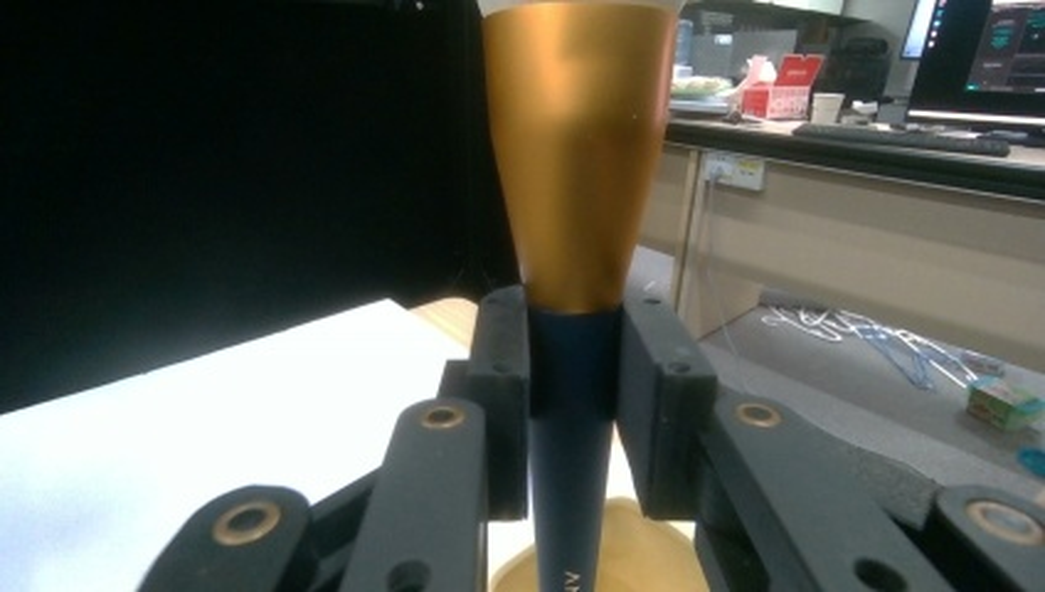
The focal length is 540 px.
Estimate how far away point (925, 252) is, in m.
1.250
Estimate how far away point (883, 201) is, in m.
1.279
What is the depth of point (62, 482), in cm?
35.8
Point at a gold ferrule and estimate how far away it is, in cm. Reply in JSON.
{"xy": [577, 55], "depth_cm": 7.2}
